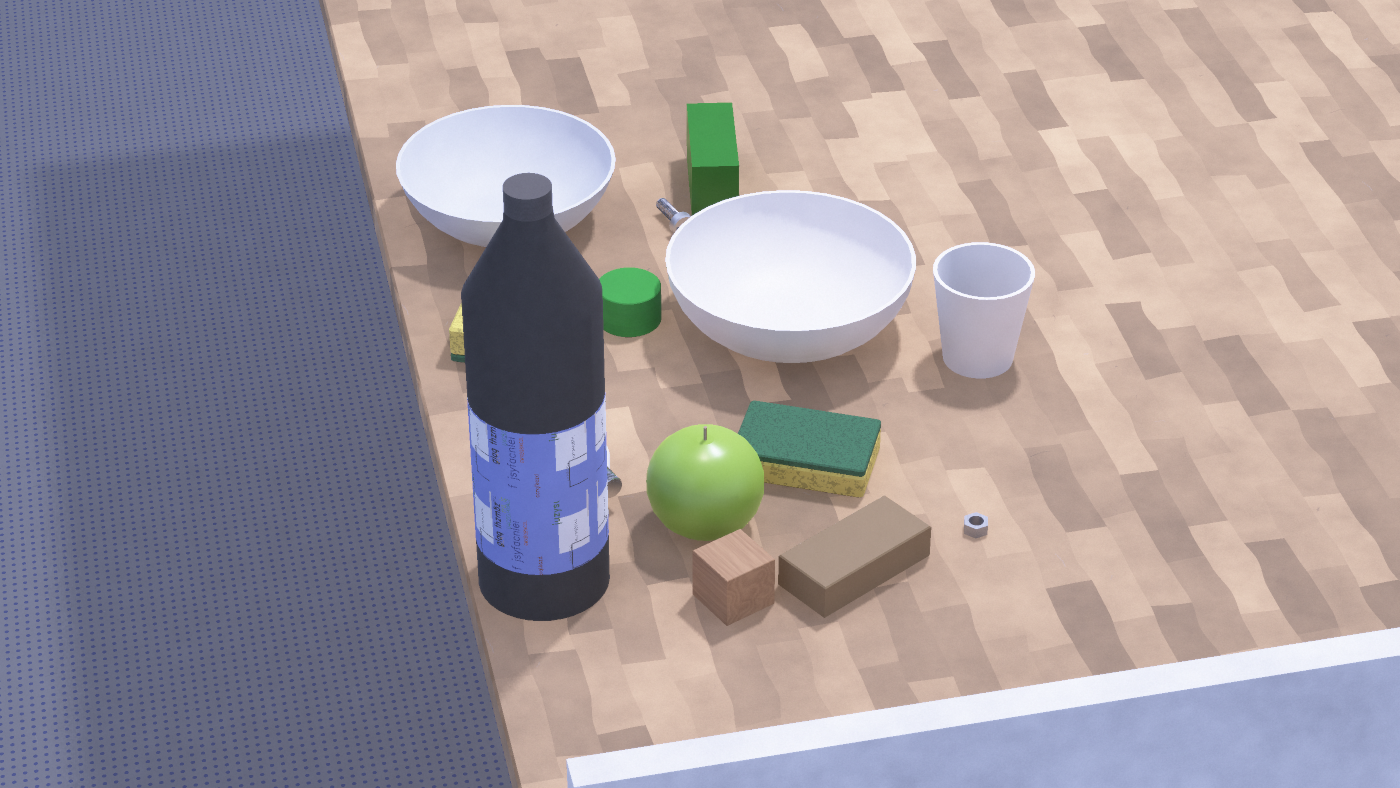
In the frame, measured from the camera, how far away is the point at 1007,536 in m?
1.960

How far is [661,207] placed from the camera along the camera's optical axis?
2267mm

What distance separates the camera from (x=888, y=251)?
7.100 feet

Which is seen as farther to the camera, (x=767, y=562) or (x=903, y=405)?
(x=903, y=405)

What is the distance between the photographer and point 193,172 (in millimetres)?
3627

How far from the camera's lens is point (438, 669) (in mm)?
2883

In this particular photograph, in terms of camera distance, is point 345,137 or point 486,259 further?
point 345,137

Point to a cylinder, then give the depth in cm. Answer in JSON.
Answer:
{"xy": [631, 302], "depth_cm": 212.8}

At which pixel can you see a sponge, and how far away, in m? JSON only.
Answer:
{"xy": [813, 447], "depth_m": 1.998}

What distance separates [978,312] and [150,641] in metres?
1.186

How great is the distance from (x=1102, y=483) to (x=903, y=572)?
0.568 ft

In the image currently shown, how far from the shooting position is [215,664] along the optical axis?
289.0 centimetres

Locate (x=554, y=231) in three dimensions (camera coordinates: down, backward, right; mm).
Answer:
(-99, -1750, -89)

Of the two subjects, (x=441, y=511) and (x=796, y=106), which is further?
(x=441, y=511)

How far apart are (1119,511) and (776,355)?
0.274 metres

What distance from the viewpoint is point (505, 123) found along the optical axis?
2.311 meters

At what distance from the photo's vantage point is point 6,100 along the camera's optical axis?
376.8 centimetres

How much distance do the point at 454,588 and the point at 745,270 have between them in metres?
0.893

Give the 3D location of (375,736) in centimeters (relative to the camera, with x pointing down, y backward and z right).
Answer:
(33.5, -280.6, -31.7)
